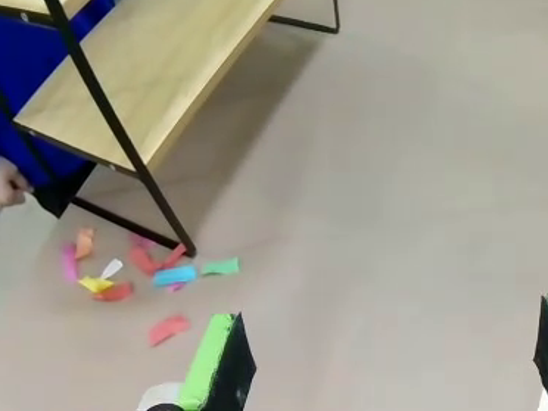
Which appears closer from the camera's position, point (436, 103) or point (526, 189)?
point (526, 189)

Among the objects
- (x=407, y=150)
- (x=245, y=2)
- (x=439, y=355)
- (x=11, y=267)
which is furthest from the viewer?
(x=11, y=267)

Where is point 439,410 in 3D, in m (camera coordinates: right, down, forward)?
(0.150, 0.197, 0.466)

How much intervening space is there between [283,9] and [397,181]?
0.379m

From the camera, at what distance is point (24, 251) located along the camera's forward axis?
1716 millimetres

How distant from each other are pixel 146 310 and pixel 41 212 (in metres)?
1.388

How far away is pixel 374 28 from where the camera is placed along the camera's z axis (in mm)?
760

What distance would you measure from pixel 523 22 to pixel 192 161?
53.4 cm

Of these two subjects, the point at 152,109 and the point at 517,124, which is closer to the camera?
the point at 152,109

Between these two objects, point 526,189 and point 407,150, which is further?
point 407,150

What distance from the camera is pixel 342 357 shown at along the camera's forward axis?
51.3 cm

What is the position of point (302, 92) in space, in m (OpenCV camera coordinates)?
(0.037, -0.153, 0.714)

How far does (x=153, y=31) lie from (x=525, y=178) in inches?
18.31

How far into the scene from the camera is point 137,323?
572mm

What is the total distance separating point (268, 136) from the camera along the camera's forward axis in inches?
26.79

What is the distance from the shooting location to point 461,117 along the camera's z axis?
0.645m

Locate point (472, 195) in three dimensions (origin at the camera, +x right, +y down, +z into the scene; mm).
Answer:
(225, -10, 582)

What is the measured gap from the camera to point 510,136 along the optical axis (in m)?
0.615

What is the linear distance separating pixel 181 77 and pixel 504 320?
41.0 centimetres

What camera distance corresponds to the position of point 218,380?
117 millimetres

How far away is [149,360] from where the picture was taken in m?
0.546

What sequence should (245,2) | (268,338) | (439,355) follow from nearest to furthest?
(439,355)
(268,338)
(245,2)

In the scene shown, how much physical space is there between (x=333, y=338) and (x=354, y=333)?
0.021 m
